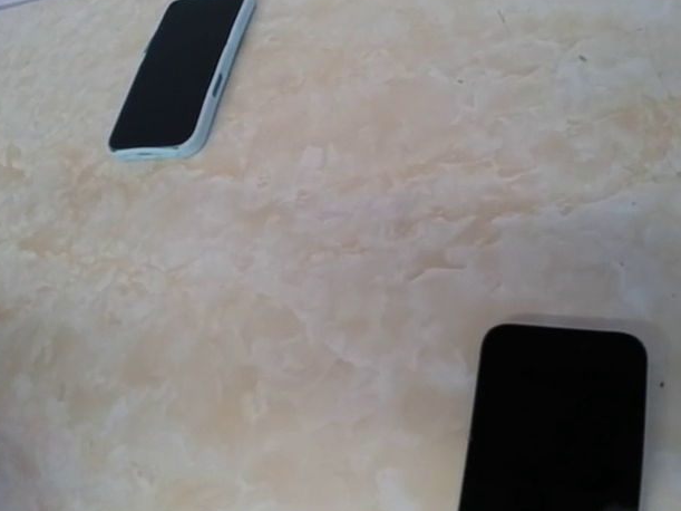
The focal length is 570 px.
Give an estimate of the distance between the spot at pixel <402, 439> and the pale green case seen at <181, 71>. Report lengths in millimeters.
280mm
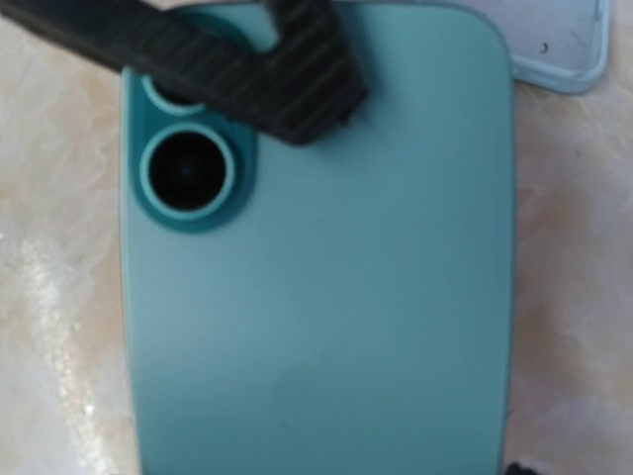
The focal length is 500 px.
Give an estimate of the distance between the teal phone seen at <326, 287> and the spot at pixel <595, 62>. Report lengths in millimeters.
154mm
